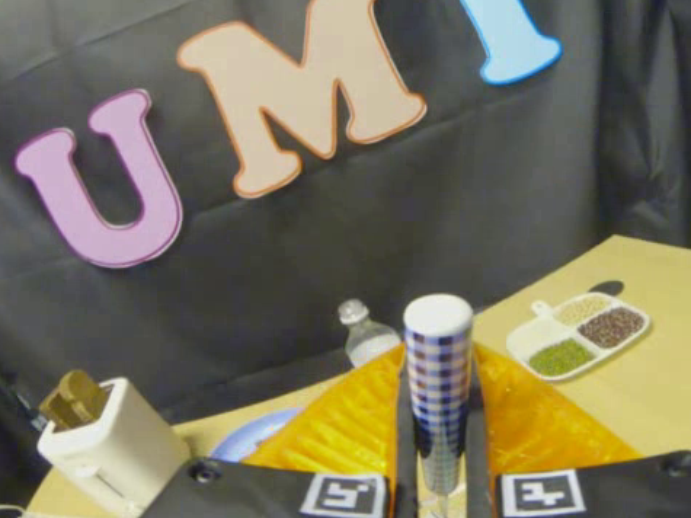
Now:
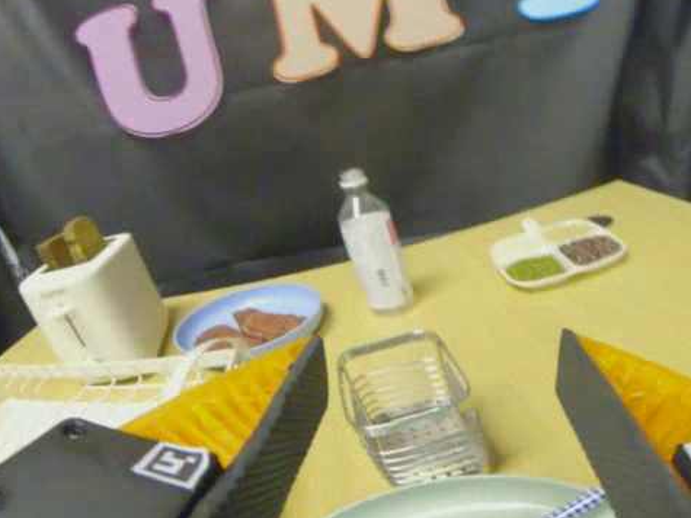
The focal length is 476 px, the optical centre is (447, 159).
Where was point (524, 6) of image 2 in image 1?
[486, 72]
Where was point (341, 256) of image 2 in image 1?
[345, 364]
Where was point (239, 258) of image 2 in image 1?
[237, 373]
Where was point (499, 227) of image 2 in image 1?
[507, 314]
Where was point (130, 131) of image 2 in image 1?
[96, 264]
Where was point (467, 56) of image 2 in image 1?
[436, 135]
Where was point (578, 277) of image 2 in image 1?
[607, 360]
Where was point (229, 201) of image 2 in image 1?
[218, 322]
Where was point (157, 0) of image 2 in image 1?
[95, 121]
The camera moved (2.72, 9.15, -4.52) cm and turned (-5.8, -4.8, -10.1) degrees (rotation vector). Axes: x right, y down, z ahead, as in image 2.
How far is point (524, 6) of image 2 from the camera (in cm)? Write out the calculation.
In image 1: (486, 72)
Lens distortion: too large to triangulate
Depth: about 89.6 cm
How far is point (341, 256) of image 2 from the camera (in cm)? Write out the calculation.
In image 1: (345, 364)
Lens distortion: too large to triangulate
Depth: about 90.3 cm
